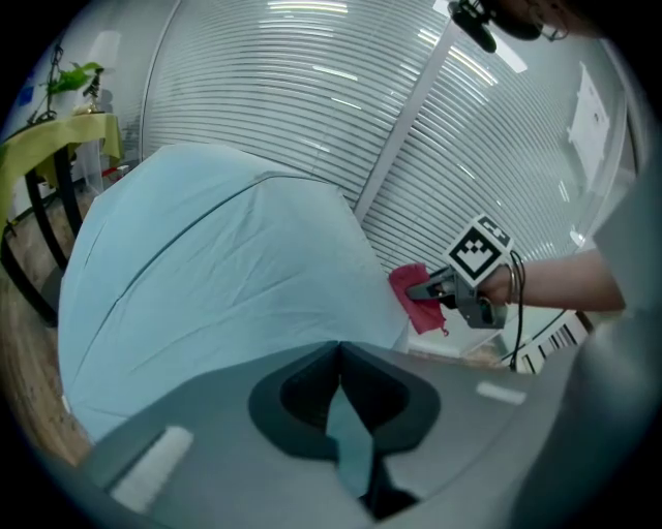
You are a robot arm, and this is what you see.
What's the camera's distance to the umbrella at (207, 278)? A rough figure will do.
Estimated at 11 cm.

Need to know the nearer one: the point at (199, 298) or the cloth at (414, 300).
The point at (199, 298) is closer to the camera.

Estimate the extra distance from the camera to the point at (227, 250) compared with the point at (381, 364). A rough figure will do.
By about 6 cm.

What's the spatial distance between the point at (227, 250) and the point at (439, 175)? A rough figure will do.
Roughly 55 cm.

I need to know if the point at (445, 188) is closer than 20 cm to the camera.
no

Looking at this photo, would you say the point at (439, 175) is nearer to the camera than the point at (464, 304)?
no

What's the z-distance of the point at (407, 286) from the camera? A rough figure will do.
It's roughly 29 cm from the lens.

